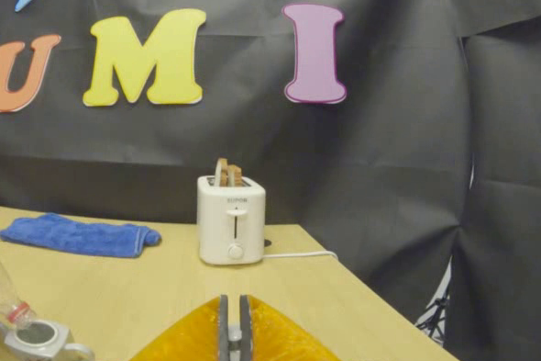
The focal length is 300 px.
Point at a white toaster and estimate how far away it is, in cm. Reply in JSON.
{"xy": [230, 219], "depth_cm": 53.5}
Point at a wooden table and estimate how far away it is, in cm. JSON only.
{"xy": [144, 287], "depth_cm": 44.4}
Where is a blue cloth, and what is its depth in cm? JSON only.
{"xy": [80, 234], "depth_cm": 60.3}
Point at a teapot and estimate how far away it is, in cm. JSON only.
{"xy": [44, 347], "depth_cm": 18.5}
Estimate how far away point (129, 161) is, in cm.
74.5
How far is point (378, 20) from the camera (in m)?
0.590
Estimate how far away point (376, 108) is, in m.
0.657
